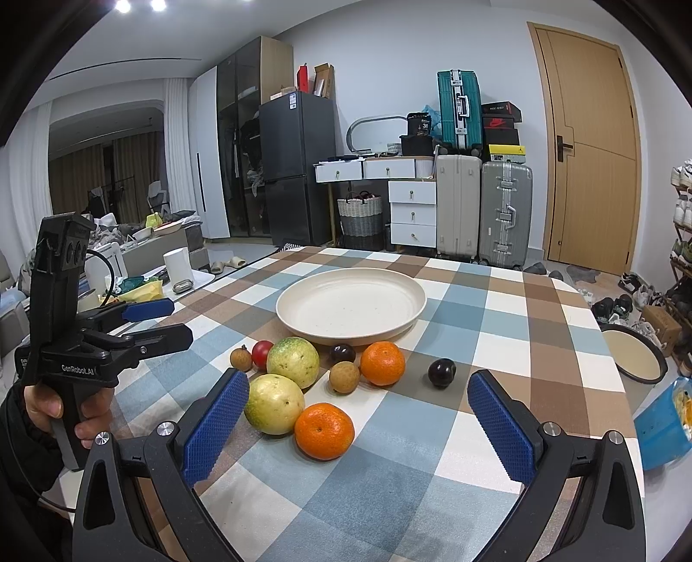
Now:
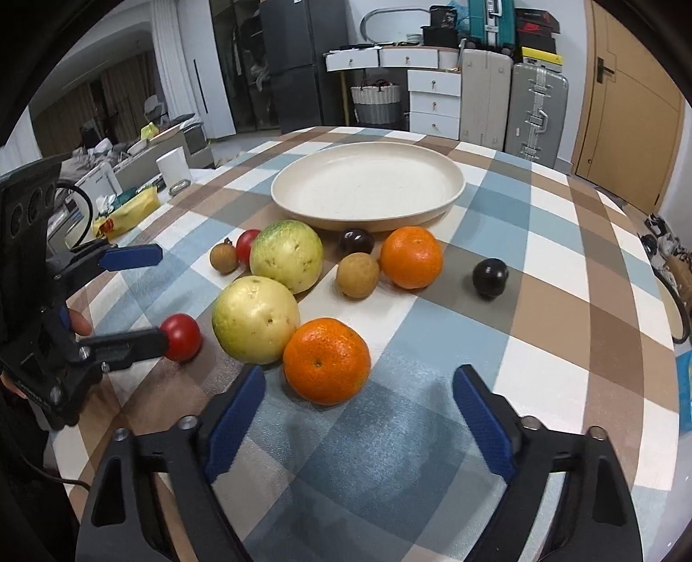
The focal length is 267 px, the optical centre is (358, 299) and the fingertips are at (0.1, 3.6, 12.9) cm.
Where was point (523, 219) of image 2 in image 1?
[476, 323]
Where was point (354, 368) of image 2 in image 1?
[343, 432]
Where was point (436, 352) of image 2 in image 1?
[402, 426]
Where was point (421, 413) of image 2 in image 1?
[391, 465]
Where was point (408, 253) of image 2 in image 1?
[379, 360]
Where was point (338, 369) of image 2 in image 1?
[333, 433]
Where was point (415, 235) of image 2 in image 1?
[384, 348]
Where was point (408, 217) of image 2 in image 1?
[381, 333]
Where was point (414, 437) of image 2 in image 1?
[387, 481]
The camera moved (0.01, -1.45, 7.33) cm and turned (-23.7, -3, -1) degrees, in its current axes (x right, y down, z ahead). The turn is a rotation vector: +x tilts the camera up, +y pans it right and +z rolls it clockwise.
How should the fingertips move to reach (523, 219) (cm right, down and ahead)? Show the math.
In image 1: (476, 323)
Lens distortion: too large to triangulate
Depth by eye: about 23.5 cm
Right of the camera: about 17.6 cm
Down from the camera: about -8.5 cm
Offset = (right, down, depth) - fingertips = (17.6, -8.5, 23.5) - (0.1, 3.6, 12.9) = (17.5, -12.1, 10.6) cm
If I closed now, would that point be between the fingertips? no
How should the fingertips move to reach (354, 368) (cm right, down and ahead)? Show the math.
In image 1: (343, 432)
Lens distortion: too large to triangulate
Depth by eye: about 11.9 cm
Right of the camera = (x - centre x) * depth / focal length = (354 - 358) * 11.9 / 267 = -0.2 cm
Down from the camera = (y - centre y) * depth / focal length = (368 - 299) * 11.9 / 267 = 3.1 cm
Offset = (right, down, depth) - fingertips = (-0.2, 3.1, 11.9) - (0.1, 3.6, 12.9) = (-0.3, -0.5, -1.0) cm
If I closed now, would that point be between the fingertips? yes
